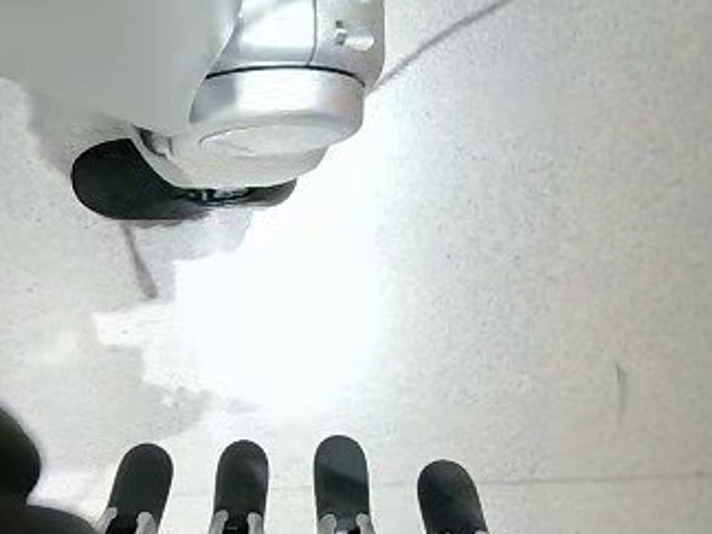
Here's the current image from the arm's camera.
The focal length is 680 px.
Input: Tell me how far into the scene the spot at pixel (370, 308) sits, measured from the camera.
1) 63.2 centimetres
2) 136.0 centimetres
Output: 1
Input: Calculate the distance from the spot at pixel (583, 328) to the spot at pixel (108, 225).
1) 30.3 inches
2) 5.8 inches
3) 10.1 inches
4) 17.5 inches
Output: 4
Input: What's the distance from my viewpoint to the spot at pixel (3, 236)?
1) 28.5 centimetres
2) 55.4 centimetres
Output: 2
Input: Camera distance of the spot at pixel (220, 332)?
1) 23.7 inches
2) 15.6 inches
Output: 1
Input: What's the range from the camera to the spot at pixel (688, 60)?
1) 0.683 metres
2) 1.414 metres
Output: 1
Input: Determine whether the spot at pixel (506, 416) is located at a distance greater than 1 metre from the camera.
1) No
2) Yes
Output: 1
